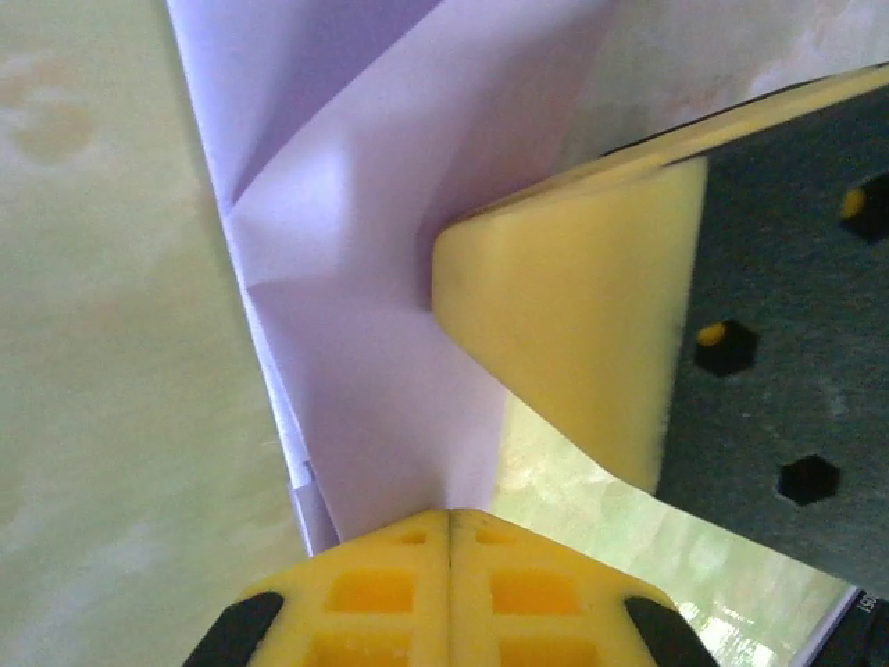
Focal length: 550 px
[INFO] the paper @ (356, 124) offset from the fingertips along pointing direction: 0.3 inches
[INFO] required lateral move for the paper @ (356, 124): Left
